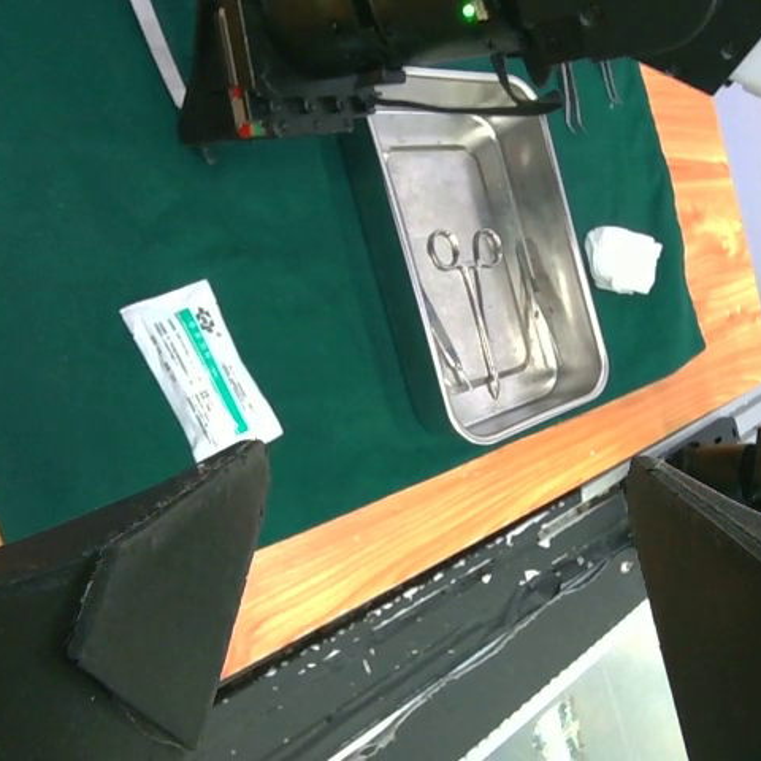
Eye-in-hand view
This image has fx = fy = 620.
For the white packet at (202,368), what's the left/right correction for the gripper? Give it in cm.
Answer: left: 13.0cm
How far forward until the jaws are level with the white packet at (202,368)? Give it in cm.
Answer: 13.0cm
